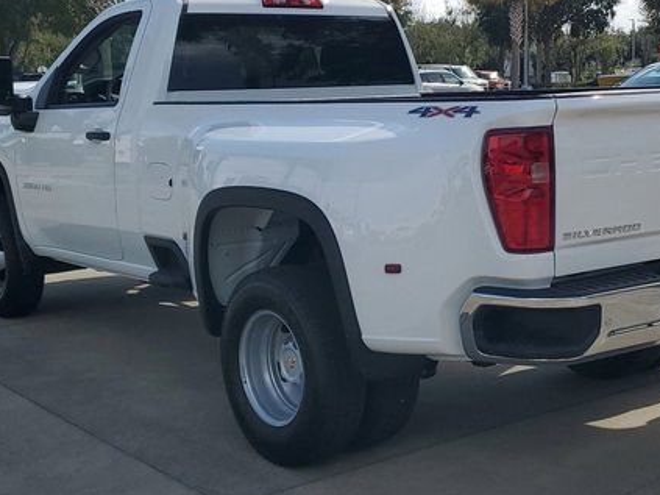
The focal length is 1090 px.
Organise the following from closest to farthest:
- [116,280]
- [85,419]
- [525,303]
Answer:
1. [525,303]
2. [85,419]
3. [116,280]

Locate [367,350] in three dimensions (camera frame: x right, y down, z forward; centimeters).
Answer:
(15, 41, 437)

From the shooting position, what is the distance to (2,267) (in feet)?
25.3

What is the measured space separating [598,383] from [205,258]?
2288 millimetres

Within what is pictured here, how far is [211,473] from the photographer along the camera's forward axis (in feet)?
15.7

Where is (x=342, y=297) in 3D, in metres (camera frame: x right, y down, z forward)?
(0.05, 0.20, 4.36)

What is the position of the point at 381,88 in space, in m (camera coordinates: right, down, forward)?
(0.32, -0.99, 6.70)

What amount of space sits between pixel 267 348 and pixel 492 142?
1.71 meters

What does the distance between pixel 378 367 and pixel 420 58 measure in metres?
56.1

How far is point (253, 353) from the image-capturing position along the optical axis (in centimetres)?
502

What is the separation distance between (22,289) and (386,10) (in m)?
3.16

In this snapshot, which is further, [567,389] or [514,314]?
[567,389]

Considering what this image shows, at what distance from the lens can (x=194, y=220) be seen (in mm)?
5255

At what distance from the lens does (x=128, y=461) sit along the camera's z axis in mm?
4973

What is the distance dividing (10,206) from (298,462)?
11.8ft

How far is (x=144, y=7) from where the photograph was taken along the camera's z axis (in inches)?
247

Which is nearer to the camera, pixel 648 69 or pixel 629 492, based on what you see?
pixel 629 492

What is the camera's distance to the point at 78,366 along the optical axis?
659 centimetres

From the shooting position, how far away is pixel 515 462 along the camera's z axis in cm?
480

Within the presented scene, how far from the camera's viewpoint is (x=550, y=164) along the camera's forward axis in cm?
382

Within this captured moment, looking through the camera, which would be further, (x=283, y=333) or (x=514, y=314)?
(x=283, y=333)

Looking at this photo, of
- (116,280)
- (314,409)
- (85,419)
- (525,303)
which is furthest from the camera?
(116,280)

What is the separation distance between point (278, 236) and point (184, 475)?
115 centimetres
